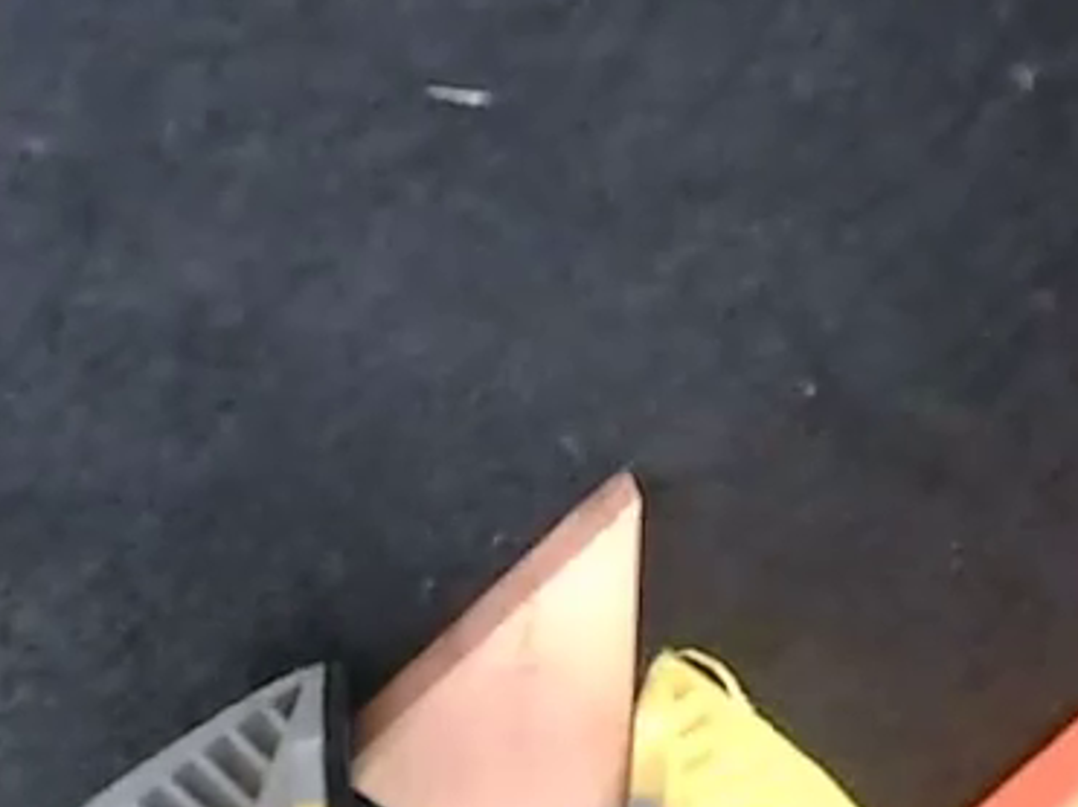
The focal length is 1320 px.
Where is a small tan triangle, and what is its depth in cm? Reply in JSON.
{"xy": [527, 709], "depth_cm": 11.5}
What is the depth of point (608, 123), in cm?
9.8
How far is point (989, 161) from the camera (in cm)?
10.1
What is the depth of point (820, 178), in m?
0.101
